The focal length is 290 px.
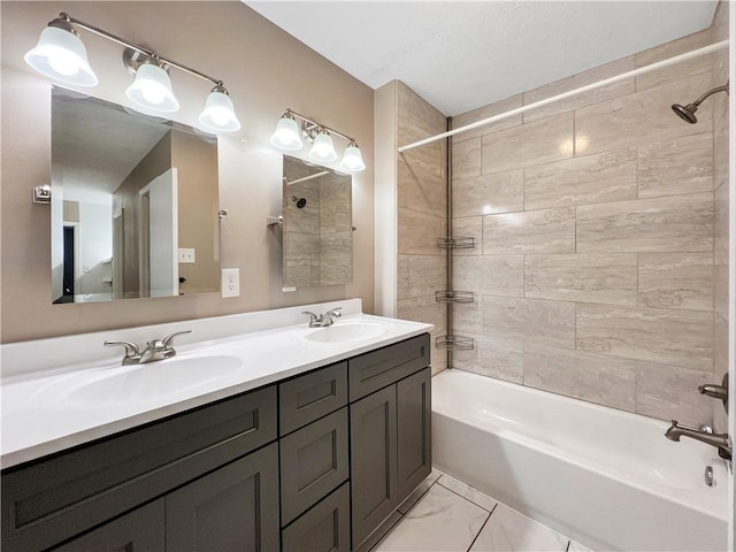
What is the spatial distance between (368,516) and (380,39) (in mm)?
2283

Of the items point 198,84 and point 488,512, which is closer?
point 198,84

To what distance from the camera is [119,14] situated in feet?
3.40

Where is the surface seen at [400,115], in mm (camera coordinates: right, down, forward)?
(219, -1074, 1957)

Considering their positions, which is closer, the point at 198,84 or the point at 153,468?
the point at 153,468

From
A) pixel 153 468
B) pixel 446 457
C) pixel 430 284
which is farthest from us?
pixel 430 284

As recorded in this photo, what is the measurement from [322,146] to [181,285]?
1013mm

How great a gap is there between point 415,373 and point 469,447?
62 cm

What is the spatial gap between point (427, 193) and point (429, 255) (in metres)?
0.47

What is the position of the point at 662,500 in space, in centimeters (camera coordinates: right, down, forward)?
(114, 87, 113)

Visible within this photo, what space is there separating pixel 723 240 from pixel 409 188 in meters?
1.53

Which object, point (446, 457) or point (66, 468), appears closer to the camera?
point (66, 468)

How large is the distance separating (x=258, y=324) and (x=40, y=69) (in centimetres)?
109

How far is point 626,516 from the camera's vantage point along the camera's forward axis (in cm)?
120

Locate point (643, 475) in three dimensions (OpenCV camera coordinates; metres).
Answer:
(1.47, 1.06, 1.56)

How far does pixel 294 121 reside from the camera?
1.50m

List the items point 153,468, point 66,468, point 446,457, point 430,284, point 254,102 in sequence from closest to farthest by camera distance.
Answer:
point 66,468, point 153,468, point 254,102, point 446,457, point 430,284

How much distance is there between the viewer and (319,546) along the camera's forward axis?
1004 mm

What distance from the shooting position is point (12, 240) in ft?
2.80

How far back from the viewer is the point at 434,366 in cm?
230

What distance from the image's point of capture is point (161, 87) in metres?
1.06

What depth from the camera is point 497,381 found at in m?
2.18

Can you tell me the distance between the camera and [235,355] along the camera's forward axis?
3.45ft
